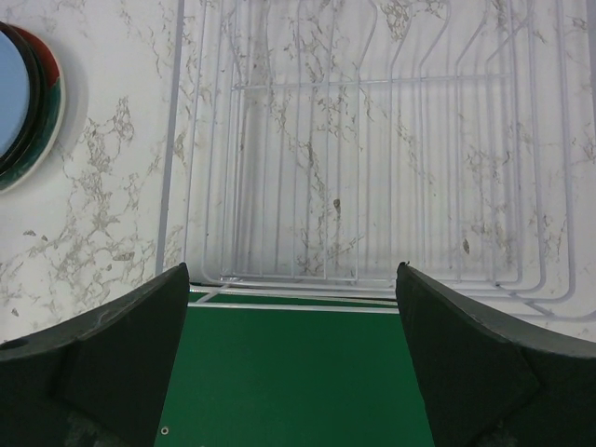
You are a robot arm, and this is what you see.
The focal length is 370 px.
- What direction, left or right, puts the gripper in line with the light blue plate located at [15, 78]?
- I'm going with left.
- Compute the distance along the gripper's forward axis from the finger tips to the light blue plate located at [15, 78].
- 29.3 centimetres along the approach axis.
